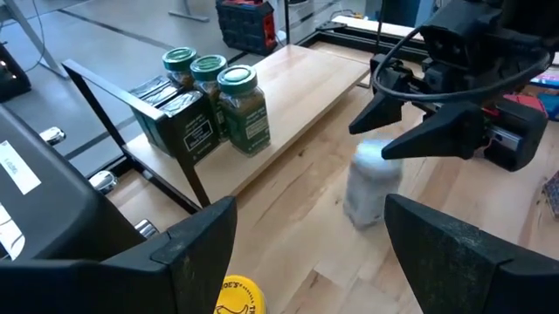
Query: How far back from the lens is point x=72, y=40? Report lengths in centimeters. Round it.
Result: 319 cm
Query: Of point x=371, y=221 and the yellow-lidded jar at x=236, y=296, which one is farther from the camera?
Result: Point x=371, y=221
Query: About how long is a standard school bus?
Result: A full-size school bus is usually about 11 to 12 metres long.
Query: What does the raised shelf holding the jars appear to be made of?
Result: Its flat top looks like wood, with a black frame that may be metal.
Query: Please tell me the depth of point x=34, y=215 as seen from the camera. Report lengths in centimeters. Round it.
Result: 18 cm
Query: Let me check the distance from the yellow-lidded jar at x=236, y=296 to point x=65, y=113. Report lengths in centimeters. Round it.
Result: 256 cm
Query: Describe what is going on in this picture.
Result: A black robot gripper reaches over a wooden work surface, with a second robot gripper near a pale, blurry container on the right. Green-lidded jars and dark green boxes or tins stand on a small raised shelf, and a yellow lid shows at the bottom. Behind them is a grey floor with some equipment on it.
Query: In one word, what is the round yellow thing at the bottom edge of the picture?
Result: Lid
